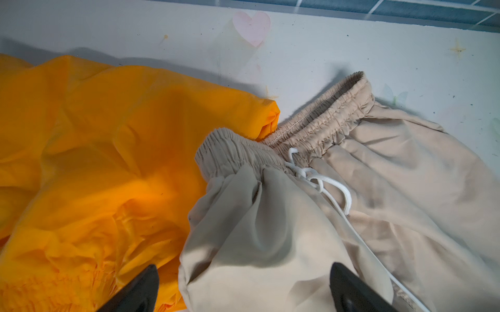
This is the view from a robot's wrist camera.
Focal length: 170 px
Aligning the claw with the waistband @ <320, 126> in the end effector's frame takes 104 millimetres to the right and 31 millimetres up.
To reach the white drawstring @ <301, 171>, the hand has to go right.
For the fingertips to be even with the waistband @ <320, 126>, the arm must advance 167 millimetres.
In the pointing direction, the distance still to close between the jaws and the white drawstring @ <301, 171> is 115 millimetres.
